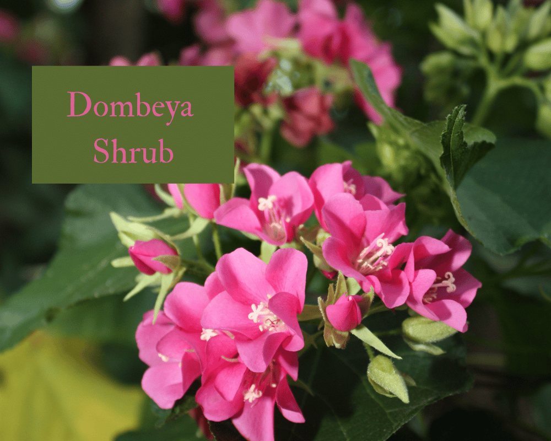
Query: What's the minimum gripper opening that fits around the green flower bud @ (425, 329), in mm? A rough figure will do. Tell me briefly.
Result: 8 mm, roughly.
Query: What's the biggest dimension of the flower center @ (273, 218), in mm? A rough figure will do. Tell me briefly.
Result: 16 mm end to end.
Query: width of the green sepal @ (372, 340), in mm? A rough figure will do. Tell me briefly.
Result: My estimate is 4 mm.
